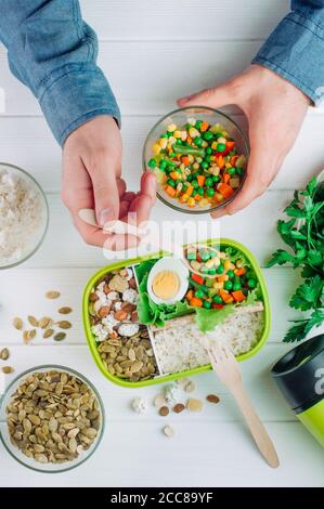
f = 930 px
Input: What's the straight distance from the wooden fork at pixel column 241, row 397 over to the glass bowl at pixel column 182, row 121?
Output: about 30.0 cm
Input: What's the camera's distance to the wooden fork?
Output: about 99.0 cm
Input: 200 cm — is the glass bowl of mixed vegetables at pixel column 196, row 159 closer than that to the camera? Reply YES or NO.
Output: YES
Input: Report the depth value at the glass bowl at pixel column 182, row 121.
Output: about 98.9 cm
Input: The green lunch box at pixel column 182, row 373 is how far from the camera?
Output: about 98.3 cm
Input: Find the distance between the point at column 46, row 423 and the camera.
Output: about 99.0 cm
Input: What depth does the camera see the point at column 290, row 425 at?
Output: about 101.7 cm
